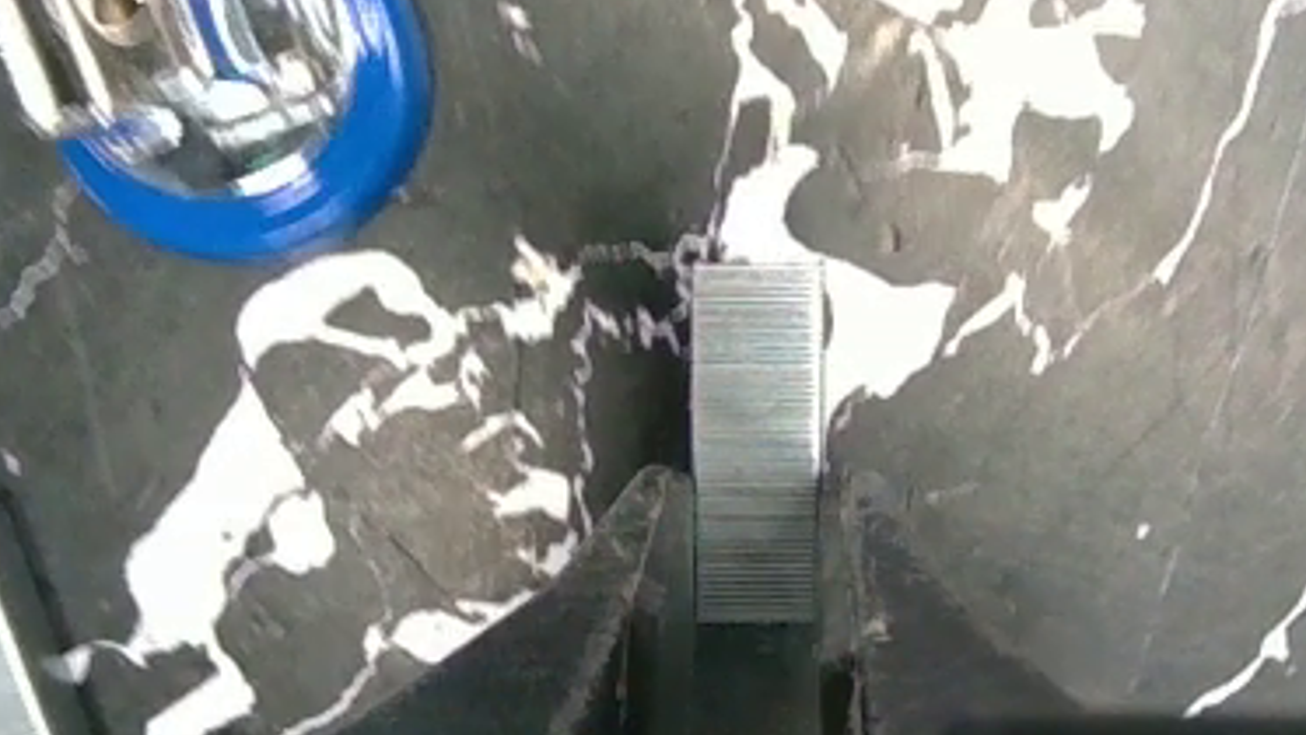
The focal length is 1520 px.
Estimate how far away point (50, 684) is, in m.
0.159
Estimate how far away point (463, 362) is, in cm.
16.1
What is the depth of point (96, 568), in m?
0.161
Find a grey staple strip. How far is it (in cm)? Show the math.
Position in the image: (754, 299)
Endpoints: (756, 264), (756, 621)
Apparent size = 621 - 264 = 357 px
Actual size ≈ 3.5 cm
Distance from the camera = focal length * actual size / apparent size = 1520 * 3.5 / 357 = 14.9 cm
